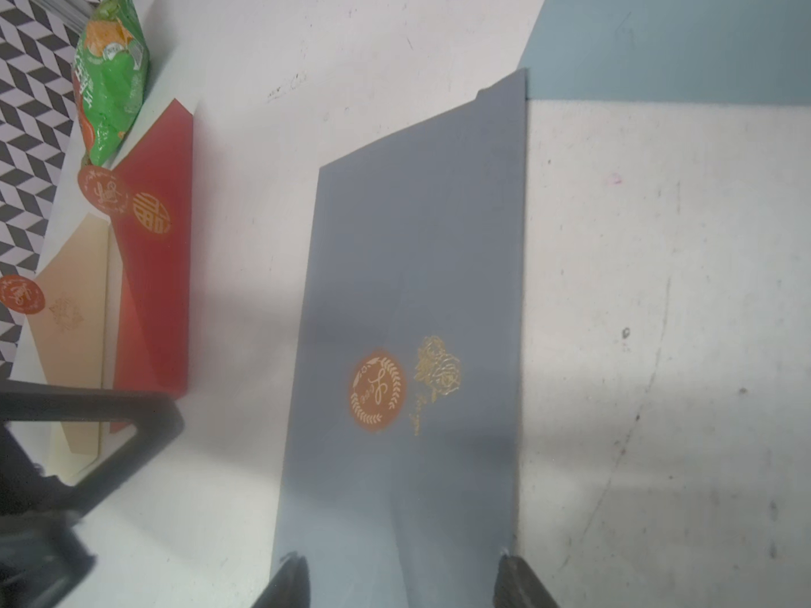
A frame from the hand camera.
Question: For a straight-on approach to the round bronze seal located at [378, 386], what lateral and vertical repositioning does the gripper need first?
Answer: In the plane perpendicular to the gripper's axis, the tool must move to align with the round bronze seal located at [378, 386] by 0.2 cm to the left and 0.9 cm up.

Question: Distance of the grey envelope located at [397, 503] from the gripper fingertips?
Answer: Measured from the fingertips, the grey envelope located at [397, 503] is 4.4 cm away.

